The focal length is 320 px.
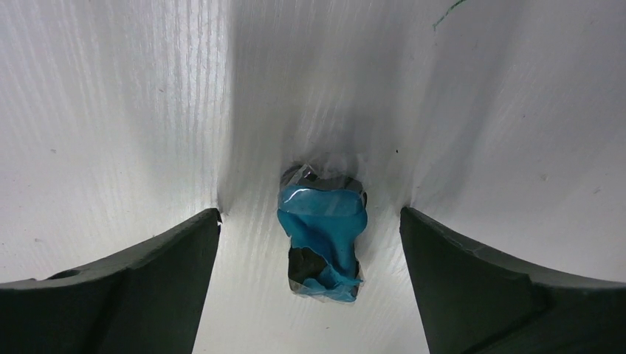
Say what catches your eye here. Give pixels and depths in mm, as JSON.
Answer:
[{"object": "blue-and-black eraser block", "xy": [322, 229], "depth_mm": 131}]

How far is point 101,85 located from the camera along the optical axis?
11.9 cm

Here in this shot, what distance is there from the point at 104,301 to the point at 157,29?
0.09 metres

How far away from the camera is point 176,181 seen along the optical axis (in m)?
0.14

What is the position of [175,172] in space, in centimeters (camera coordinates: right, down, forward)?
(-6.1, -0.3, 14.2)

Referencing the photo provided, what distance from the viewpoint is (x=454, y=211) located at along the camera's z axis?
0.485 ft

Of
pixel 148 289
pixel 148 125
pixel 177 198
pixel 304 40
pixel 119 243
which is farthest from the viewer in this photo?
pixel 119 243

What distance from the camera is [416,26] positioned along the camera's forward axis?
101 millimetres

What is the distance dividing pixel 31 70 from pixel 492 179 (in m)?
0.19

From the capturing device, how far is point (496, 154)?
0.13 metres

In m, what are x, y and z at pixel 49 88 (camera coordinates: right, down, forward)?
(-0.099, -0.034, 0.120)

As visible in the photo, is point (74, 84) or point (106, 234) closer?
point (74, 84)

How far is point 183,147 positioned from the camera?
134 millimetres

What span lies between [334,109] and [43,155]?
5.10 inches

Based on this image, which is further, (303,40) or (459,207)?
(459,207)

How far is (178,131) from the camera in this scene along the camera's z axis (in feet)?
0.42

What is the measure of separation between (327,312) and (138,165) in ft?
0.47

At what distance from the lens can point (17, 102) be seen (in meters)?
0.12
